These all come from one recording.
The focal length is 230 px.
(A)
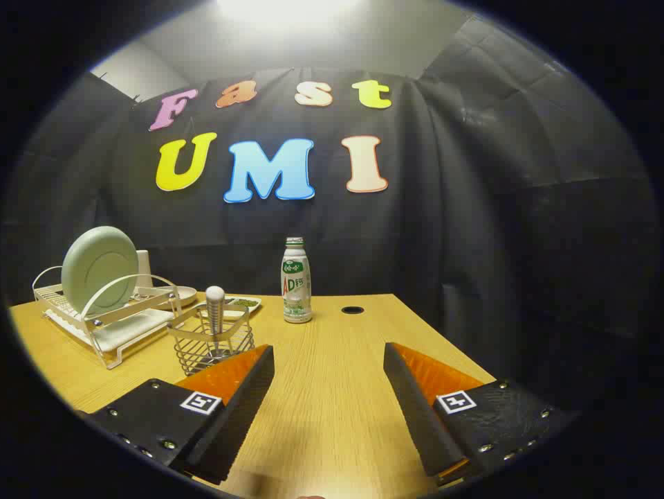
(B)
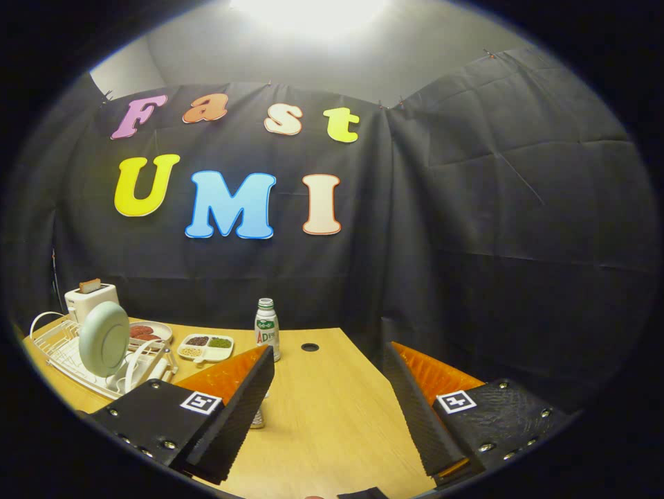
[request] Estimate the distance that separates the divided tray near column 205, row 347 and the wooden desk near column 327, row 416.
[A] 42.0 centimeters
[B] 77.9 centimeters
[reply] [A]
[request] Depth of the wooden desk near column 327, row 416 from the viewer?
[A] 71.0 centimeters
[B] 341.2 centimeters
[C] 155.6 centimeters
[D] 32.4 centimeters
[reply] [D]
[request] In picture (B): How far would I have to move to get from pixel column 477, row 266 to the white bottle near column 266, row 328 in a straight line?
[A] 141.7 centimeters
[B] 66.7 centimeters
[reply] [B]
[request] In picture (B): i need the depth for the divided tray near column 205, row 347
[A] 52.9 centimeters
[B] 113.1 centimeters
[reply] [A]
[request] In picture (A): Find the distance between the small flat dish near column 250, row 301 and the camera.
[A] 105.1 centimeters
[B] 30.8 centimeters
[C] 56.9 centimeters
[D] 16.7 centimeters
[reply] [C]
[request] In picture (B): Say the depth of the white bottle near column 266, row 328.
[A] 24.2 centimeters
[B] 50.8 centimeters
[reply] [B]
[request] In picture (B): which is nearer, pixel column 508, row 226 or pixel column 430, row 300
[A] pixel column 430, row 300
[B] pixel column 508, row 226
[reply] [B]
